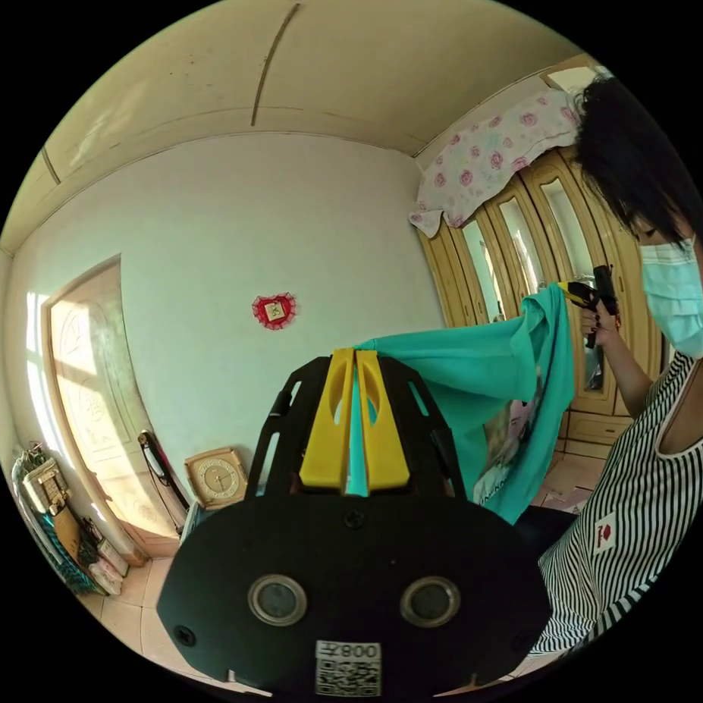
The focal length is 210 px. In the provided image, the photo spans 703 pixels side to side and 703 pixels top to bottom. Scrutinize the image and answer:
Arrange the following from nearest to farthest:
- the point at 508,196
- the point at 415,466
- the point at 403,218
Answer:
the point at 415,466
the point at 508,196
the point at 403,218

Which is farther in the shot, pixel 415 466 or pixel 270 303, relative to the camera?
pixel 270 303

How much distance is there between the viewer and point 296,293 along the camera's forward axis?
1.359 meters

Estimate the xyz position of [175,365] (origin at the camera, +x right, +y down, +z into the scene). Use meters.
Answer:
(-1.066, 0.074, 1.028)

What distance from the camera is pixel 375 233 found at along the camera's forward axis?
1628 mm

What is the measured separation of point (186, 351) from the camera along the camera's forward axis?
1.063 m

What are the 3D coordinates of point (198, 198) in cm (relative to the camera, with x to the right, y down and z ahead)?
(-111.6, -112.4, 107.1)

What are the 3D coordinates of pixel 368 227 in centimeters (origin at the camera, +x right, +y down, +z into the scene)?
(13.6, -103.5, 160.4)

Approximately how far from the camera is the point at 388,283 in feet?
5.465

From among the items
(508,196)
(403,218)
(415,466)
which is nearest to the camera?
(415,466)

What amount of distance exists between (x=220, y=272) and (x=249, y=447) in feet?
3.674

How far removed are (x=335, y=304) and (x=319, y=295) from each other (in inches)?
5.03

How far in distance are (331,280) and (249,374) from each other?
838mm

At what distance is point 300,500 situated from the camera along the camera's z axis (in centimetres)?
4.9

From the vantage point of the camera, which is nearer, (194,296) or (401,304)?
(194,296)

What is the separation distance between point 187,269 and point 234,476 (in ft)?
4.324

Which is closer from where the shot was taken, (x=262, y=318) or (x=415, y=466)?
(x=415, y=466)

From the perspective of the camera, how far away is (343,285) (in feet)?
4.916

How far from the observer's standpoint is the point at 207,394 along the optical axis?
109.7cm

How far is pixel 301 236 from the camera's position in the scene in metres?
1.379

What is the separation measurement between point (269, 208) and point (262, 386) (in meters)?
1.247

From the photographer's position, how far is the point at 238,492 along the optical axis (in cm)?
100.9

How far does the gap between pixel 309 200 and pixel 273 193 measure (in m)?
0.283
